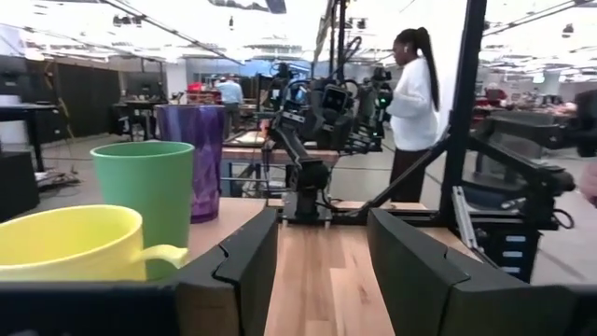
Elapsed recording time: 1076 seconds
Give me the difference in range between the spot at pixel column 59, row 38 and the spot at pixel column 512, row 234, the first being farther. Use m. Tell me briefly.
Estimated 3.65 m.
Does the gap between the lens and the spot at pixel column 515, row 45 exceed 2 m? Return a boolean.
True
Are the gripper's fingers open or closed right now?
They are open
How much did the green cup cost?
I can't tell the green cup's price from a photo.
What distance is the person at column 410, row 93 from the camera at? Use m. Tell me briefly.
Estimated at 1.93 m.
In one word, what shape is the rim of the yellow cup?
Round
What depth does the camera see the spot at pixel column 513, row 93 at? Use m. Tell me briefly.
Roughly 4.88 m.
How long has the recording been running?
The recording has been running for 1076 seconds.
